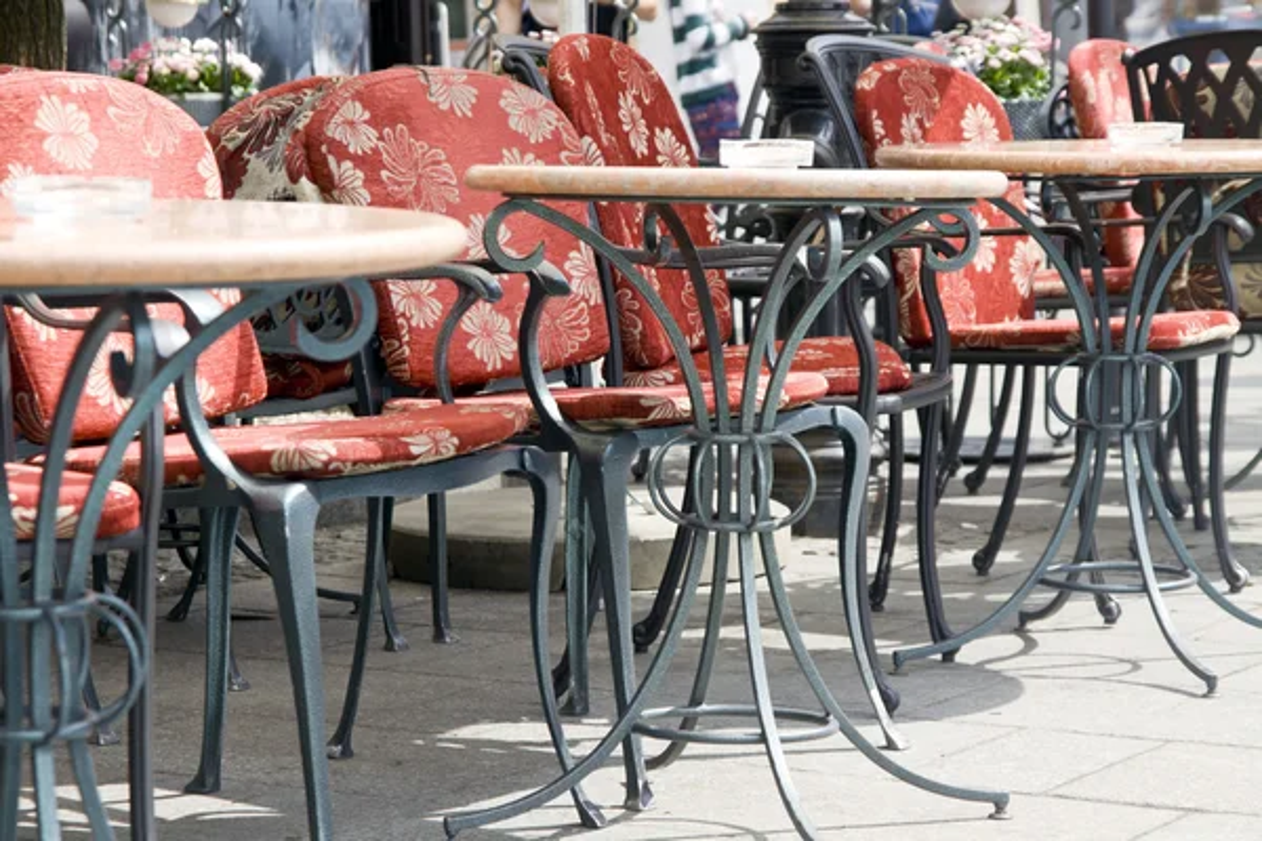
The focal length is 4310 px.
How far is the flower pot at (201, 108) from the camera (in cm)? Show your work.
Edges: (169, 100), (224, 100)
Actual size ≈ 19.2 cm
Size in the image = 224 - 169 = 55 px
Distance from the camera = focal length × actual size / size in the image = 4310 × 19.2 / 55 = 1504.6 cm
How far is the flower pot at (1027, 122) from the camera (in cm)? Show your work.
Edges: (1002, 105), (1045, 105)
Actual size ≈ 13.7 cm
Size in the image = 1045 - 1002 = 43 px
Distance from the camera = focal length × actual size / size in the image = 4310 × 13.7 / 43 = 1373.2 cm
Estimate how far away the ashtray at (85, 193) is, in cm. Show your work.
Edges: (0, 193), (153, 197)
Actual size ≈ 16.1 cm
Size in the image = √((153 - 0)² + (197 - 193)²) = 153 px
Distance from the camera = focal length × actual size / size in the image = 4310 × 16.1 / 153 = 453.5 cm
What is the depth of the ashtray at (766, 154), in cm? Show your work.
Edges: (718, 154), (814, 154)
Actual size ≈ 13.6 cm
Size in the image = 814 - 718 = 96 px
Distance from the camera = focal length × actual size / size in the image = 4310 × 13.6 / 96 = 610.6 cm
